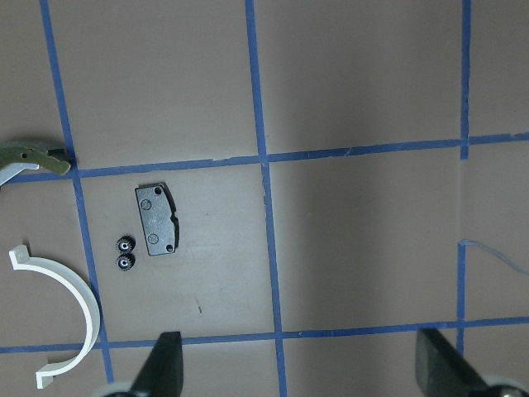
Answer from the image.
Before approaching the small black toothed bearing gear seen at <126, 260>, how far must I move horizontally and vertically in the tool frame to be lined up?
19.7 cm to the left, 5.9 cm down.
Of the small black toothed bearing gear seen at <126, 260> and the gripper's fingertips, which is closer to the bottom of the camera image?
The gripper's fingertips.
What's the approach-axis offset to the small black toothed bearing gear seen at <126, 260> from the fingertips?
33.0 cm.
